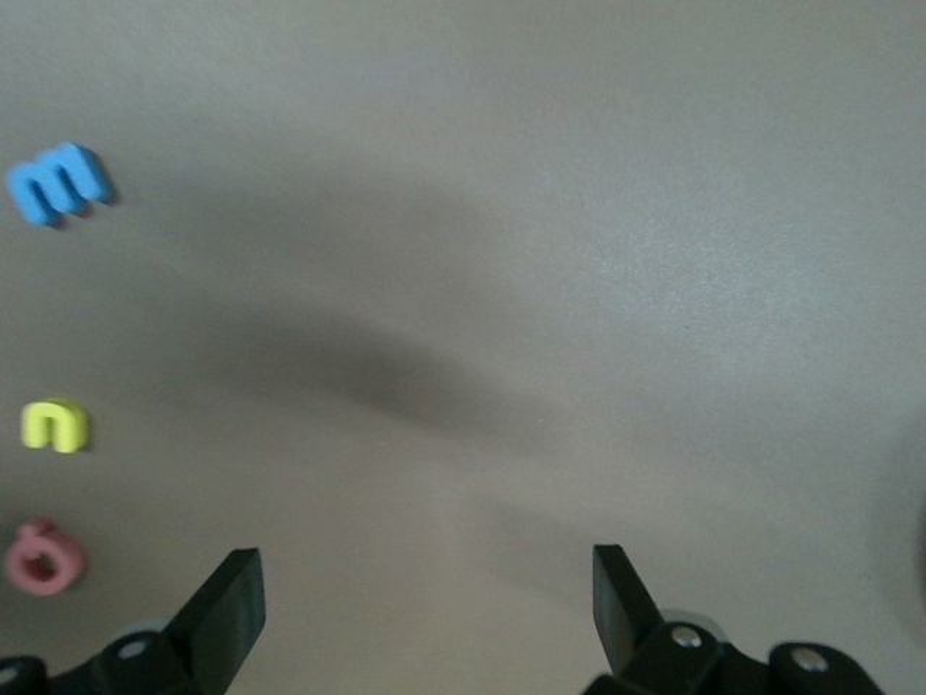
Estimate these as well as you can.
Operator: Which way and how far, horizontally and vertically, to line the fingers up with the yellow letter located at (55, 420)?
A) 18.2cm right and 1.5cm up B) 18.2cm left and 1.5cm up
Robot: B
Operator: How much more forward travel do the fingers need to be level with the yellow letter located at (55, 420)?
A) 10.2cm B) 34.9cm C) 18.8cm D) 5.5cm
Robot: A
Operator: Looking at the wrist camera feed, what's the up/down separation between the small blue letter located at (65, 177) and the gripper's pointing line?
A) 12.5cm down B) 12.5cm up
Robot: B
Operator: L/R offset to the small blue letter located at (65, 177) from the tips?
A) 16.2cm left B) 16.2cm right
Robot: A
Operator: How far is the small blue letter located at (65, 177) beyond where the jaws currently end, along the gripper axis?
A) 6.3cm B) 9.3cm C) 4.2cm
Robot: B
